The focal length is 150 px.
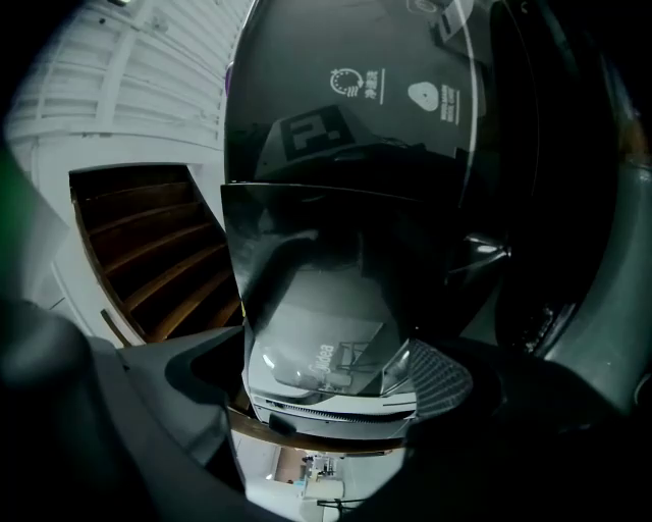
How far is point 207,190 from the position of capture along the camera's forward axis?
1405 millimetres

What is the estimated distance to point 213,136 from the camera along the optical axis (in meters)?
1.583

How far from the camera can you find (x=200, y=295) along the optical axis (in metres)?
1.071

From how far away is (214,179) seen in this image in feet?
4.613

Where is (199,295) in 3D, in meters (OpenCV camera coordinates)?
(-1.056, 0.313, 1.064)

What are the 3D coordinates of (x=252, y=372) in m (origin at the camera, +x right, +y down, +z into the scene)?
(-0.216, 0.342, 0.371)

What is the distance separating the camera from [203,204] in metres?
1.404

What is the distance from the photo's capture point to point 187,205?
1.203 meters

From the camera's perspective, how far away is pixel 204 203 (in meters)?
1.403

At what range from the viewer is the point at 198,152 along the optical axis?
4.056 feet

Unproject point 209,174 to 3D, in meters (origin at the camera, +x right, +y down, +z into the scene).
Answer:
(-1.318, -0.952, 1.386)

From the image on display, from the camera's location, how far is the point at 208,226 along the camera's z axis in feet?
4.522
